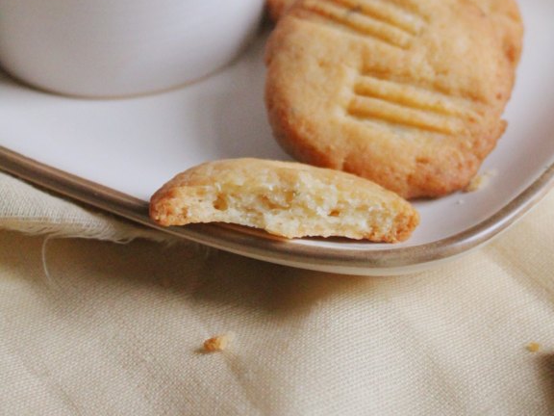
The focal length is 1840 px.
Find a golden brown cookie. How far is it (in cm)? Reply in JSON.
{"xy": [284, 200], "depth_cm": 40.7}
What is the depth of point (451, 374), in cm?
41.0
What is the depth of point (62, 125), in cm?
46.1
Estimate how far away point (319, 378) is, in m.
0.406
